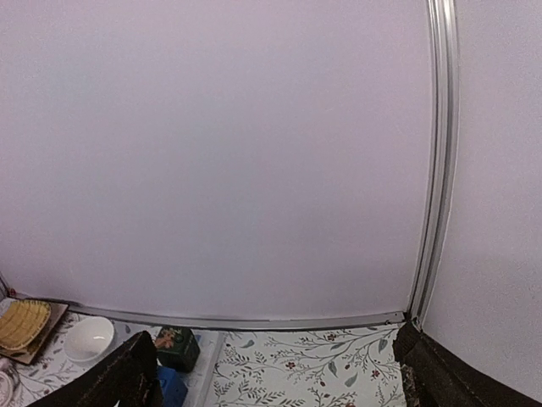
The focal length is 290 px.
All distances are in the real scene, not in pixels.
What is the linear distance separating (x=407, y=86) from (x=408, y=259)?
28.3cm

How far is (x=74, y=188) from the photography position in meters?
0.46

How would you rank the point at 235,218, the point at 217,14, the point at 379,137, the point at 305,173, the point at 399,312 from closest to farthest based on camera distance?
the point at 217,14 < the point at 379,137 < the point at 305,173 < the point at 235,218 < the point at 399,312

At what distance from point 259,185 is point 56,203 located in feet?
1.39

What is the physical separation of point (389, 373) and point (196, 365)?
0.32m

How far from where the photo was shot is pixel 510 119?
21.2cm

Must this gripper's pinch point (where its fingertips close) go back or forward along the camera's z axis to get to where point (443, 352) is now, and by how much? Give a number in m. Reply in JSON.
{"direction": "back", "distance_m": 0.025}

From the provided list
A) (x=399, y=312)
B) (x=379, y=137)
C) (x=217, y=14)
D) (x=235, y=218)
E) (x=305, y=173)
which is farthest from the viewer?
(x=399, y=312)

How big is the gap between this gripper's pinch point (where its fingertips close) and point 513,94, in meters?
0.30

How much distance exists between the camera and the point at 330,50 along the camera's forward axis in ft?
1.07

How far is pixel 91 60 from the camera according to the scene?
350 mm

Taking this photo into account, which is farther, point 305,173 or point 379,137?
point 305,173

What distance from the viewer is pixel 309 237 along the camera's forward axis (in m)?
0.45

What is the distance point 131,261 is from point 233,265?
210 mm

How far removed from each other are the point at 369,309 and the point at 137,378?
20.39 inches

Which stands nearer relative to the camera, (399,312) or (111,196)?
(111,196)

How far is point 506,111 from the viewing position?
217 millimetres

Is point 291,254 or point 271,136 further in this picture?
point 291,254

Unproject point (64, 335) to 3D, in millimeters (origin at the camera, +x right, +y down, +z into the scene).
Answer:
(-483, 310, 503)

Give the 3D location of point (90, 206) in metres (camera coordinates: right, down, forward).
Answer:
(-0.341, 0.009, 0.468)

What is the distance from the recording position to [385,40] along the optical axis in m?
0.31

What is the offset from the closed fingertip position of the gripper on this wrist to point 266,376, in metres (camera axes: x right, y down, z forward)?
(-0.012, 0.233, 0.323)

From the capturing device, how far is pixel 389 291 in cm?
49.1

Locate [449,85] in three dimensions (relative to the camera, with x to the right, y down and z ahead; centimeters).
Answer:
(22.9, -15.1, 30.6)

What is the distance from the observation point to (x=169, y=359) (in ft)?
1.26

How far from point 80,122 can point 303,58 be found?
36.9cm

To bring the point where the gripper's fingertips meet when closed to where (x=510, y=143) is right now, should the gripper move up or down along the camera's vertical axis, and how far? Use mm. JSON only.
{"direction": "up", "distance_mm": 111}
